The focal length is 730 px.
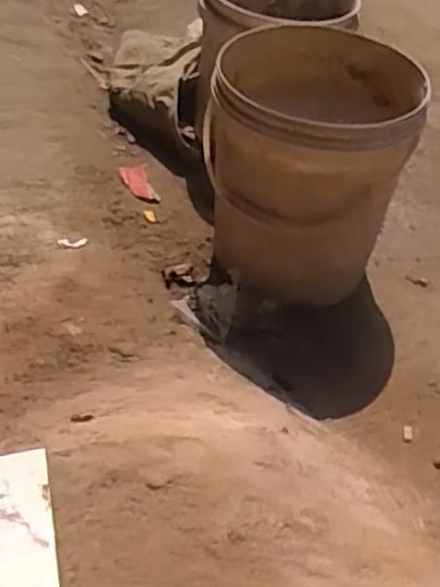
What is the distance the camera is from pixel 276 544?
0.79 metres

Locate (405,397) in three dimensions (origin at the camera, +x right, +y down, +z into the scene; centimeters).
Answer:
(28.4, 15.8, 111.7)

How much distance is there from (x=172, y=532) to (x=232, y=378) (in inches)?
14.14

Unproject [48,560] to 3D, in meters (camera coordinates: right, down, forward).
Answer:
(-0.151, 0.235, 0.651)

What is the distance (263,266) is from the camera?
1.19m

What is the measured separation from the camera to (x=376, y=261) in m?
1.31

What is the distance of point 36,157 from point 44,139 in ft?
0.18

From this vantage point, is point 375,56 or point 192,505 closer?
point 192,505

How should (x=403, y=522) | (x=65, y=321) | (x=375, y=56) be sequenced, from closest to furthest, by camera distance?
(x=403, y=522)
(x=65, y=321)
(x=375, y=56)

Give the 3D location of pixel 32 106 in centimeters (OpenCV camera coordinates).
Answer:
(-38.3, -38.3, 147.0)

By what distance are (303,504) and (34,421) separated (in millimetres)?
329

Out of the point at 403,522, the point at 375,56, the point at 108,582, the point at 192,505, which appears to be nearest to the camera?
the point at 108,582

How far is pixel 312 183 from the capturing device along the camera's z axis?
1.06 m

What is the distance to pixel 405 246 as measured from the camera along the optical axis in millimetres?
1331

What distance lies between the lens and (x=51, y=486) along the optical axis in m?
0.71

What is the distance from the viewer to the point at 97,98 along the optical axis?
5.315 feet

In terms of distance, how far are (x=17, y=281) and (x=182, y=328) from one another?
258 millimetres

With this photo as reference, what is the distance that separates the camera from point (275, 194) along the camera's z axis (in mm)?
1085

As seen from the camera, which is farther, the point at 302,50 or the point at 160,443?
the point at 302,50

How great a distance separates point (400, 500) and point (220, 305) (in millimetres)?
413

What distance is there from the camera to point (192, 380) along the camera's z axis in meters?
1.02

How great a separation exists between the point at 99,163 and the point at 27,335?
1.681 ft

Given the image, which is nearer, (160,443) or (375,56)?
(160,443)
